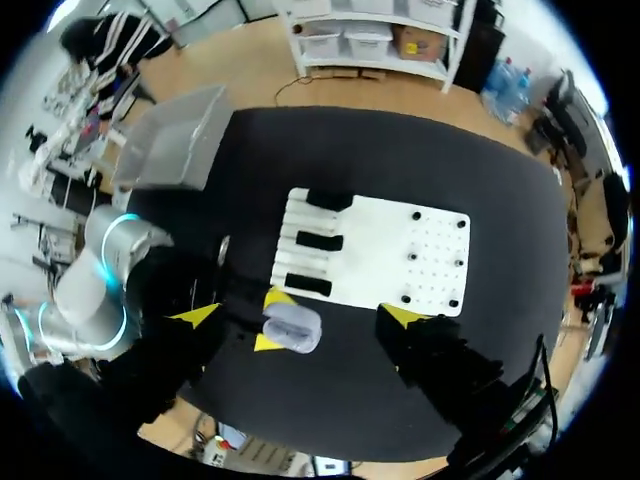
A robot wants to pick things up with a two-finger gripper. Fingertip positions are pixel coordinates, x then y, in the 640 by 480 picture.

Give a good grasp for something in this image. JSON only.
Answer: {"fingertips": [[308, 297], [313, 269]]}

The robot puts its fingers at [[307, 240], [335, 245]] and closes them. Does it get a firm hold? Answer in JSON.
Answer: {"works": false, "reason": "too_narrow"}

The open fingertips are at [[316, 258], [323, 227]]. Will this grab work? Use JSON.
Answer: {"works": true}

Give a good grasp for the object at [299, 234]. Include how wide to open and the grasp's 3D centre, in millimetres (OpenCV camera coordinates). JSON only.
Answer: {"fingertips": [[318, 257], [323, 228]], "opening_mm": 41, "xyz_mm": [19, 14, 297]}

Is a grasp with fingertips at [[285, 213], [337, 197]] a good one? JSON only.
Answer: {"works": false, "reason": "finger_hits_object"}

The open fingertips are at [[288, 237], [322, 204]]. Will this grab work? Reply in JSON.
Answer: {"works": false, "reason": "finger_hits_object"}

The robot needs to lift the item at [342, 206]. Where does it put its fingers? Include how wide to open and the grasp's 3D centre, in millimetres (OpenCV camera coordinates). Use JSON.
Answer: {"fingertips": [[326, 218], [334, 188]], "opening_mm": 47, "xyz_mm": [33, -44, 305]}

